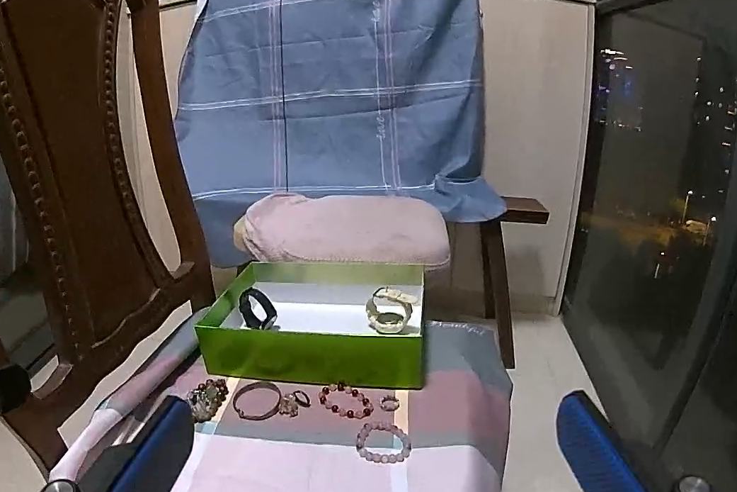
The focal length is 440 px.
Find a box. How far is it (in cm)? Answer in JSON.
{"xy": [320, 339], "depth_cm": 48.2}
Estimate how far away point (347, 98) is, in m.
1.231
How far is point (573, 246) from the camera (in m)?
1.390
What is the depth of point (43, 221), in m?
0.338
